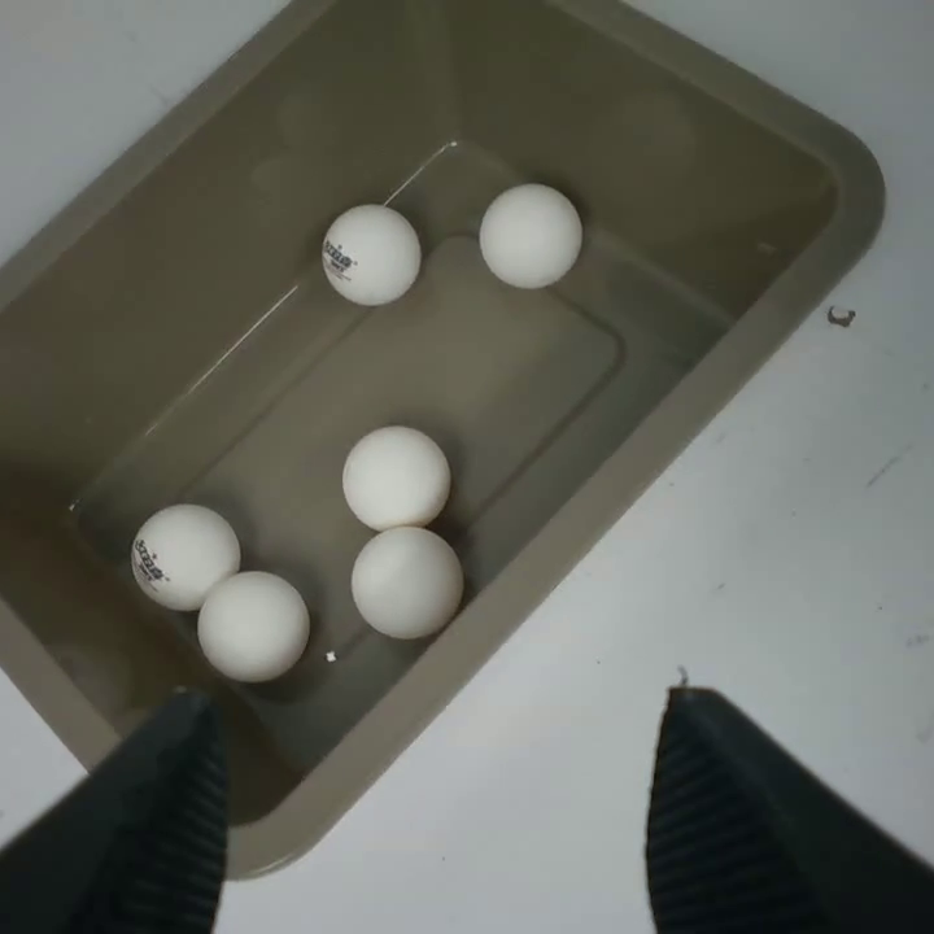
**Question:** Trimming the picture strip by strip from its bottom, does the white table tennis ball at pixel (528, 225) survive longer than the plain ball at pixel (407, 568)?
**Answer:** yes

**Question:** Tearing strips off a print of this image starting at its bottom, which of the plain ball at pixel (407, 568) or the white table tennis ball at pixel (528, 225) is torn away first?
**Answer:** the plain ball

